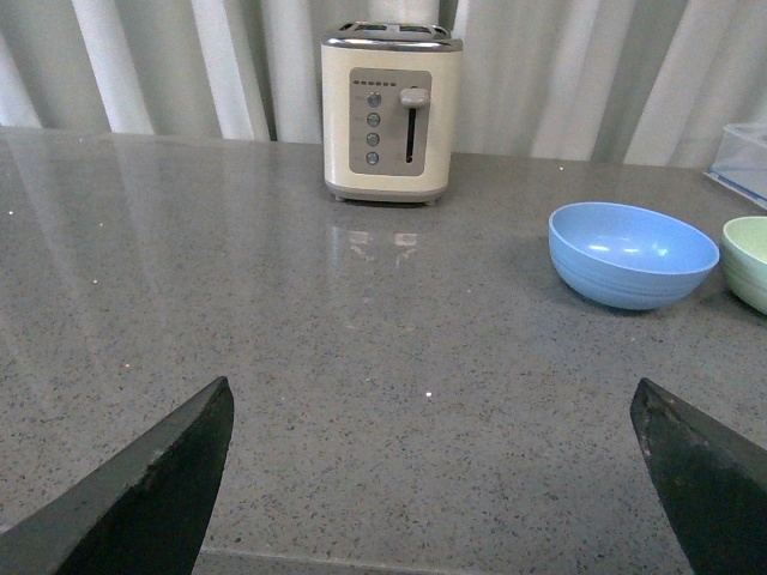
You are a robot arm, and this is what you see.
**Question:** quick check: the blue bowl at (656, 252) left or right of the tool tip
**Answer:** Right.

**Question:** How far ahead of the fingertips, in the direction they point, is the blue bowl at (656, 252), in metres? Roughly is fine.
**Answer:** Roughly 0.33 m.

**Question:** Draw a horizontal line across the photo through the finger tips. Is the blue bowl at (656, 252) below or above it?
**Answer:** Above.

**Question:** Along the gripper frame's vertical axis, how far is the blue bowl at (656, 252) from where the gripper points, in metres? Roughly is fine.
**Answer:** Down 0.12 m.

